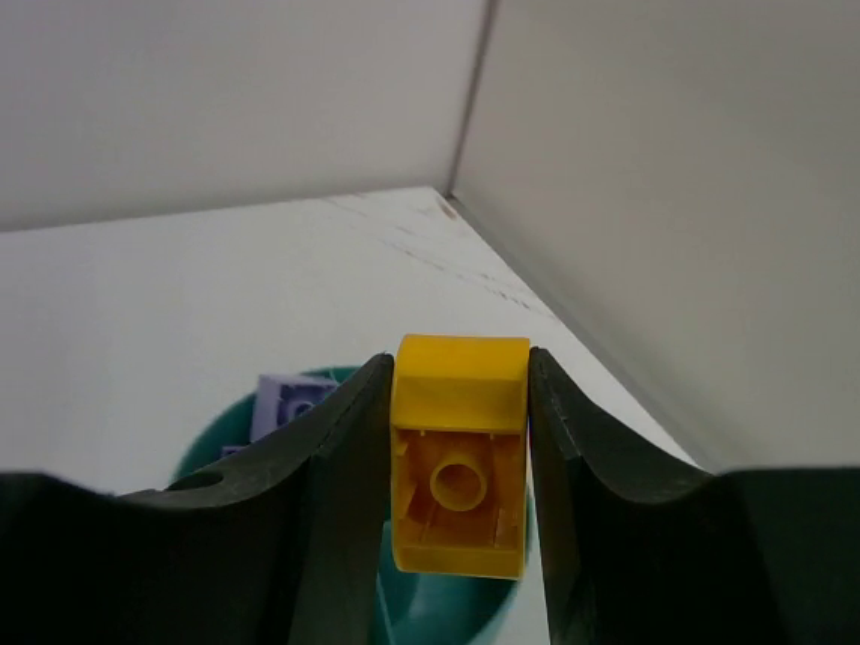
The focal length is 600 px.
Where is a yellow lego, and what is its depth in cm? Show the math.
Position in the image: (459, 450)
Edge pixels: (457, 575), (461, 338)
Apparent span = √((461 − 457)² + (575 − 338)²) = 237 px
True span ≈ 5.6 cm
Depth = focal length × true span ÷ apparent span = 600 × 5.6 ÷ 237 = 14.2 cm
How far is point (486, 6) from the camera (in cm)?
58.6
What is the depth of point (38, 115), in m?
0.45
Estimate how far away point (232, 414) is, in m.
0.27
